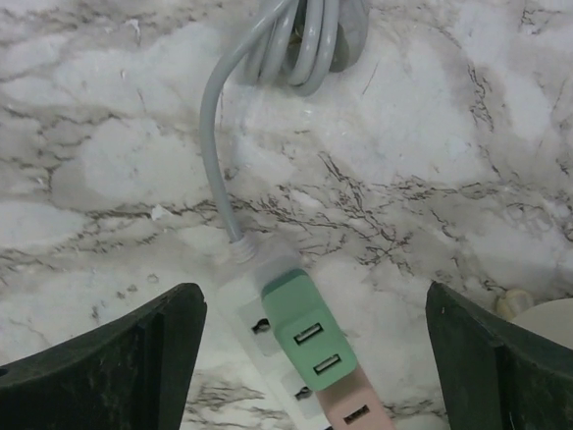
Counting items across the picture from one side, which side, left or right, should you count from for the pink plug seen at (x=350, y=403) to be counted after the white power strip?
left
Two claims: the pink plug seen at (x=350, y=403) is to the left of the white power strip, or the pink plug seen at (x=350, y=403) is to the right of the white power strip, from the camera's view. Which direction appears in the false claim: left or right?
left
